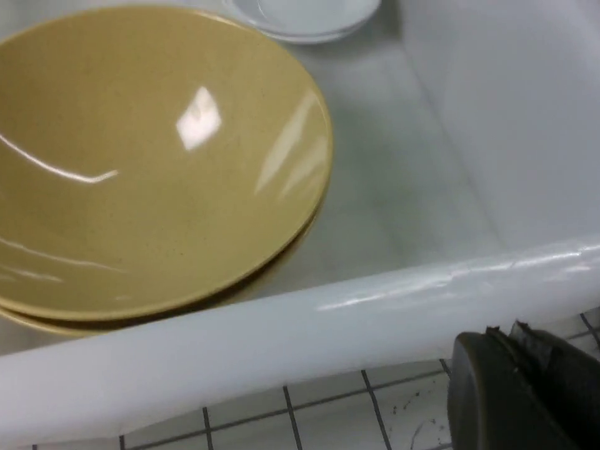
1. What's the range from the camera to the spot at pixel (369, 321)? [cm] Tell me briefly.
Roughly 20.4 cm from the viewpoint.
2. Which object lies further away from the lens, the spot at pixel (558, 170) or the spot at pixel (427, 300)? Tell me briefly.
The spot at pixel (558, 170) is the farther one.
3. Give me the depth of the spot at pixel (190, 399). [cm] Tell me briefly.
19.3 cm or so.
